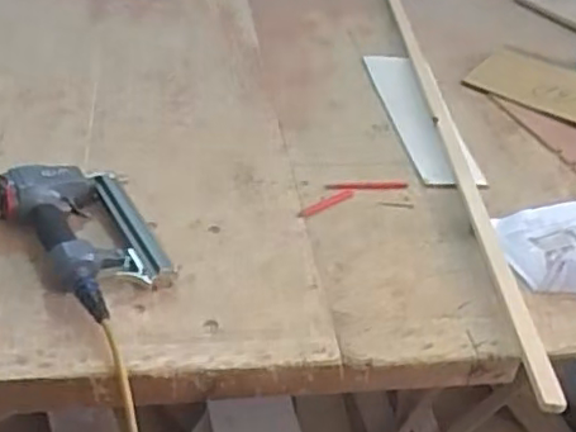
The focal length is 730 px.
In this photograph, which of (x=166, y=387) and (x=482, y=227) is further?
(x=482, y=227)

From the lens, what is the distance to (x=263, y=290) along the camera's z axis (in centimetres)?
91.4

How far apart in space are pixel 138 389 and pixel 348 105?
0.69 meters

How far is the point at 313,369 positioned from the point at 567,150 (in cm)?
66.2

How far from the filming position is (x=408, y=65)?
147.0cm

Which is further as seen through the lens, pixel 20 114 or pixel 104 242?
pixel 20 114

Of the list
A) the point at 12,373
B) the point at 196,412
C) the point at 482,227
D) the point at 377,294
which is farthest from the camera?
the point at 196,412

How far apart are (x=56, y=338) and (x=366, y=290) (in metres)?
0.37

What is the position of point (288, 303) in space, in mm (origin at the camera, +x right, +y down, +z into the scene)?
(1, 105, 898)

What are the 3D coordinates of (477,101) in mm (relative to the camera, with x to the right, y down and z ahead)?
(353, -211, 1329)

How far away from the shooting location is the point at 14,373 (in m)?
0.78

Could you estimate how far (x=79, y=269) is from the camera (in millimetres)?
861

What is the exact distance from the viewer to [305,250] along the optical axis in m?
0.98

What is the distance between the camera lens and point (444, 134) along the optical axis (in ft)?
3.94

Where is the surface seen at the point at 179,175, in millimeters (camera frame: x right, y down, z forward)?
(-162, -61, 1099)

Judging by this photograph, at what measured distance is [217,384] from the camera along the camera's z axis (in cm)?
82.1

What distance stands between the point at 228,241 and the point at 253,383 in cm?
22.4

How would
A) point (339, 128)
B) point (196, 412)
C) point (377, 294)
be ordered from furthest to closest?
1. point (196, 412)
2. point (339, 128)
3. point (377, 294)

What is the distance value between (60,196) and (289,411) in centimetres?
85.0

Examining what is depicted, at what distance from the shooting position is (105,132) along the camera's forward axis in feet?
3.91

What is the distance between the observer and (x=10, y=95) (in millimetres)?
1240

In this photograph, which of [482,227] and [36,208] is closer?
[36,208]

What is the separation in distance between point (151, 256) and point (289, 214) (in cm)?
22.2
